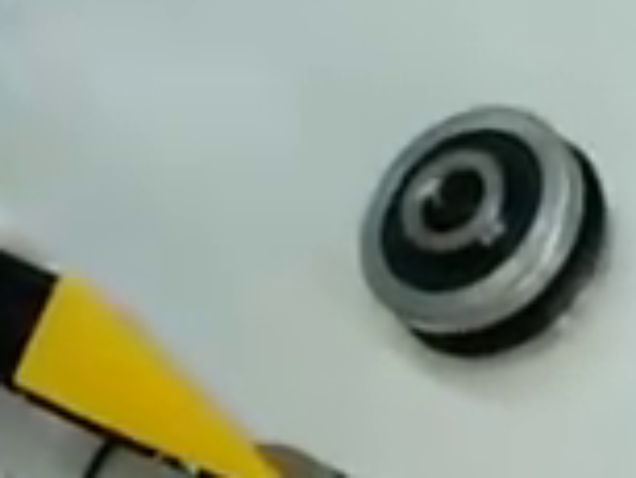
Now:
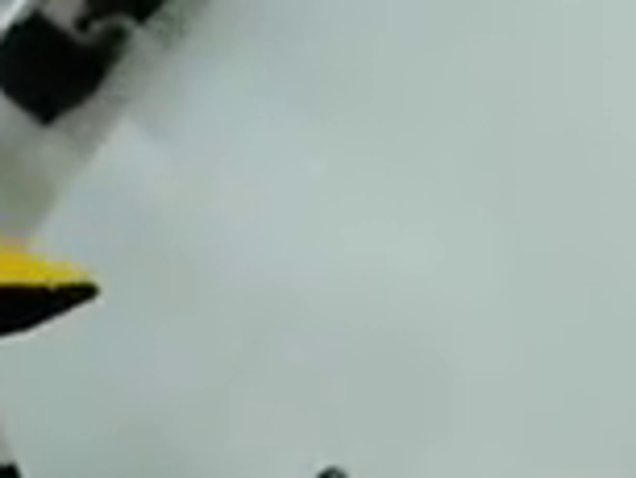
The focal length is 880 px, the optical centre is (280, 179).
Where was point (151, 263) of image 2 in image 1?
out of view
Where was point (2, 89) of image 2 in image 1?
out of view
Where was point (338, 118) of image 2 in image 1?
out of view
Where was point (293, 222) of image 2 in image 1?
[58, 63]
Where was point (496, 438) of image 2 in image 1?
[199, 242]
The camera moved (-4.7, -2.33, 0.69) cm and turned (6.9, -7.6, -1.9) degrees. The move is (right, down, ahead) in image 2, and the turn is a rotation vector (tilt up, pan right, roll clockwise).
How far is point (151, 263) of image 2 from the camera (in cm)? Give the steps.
Match in image 1: out of view, so can't triangulate
Depth by eye: about 42.3 cm
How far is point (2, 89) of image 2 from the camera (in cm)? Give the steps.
Match in image 1: out of view, so can't triangulate
Depth by eye: about 377.3 cm
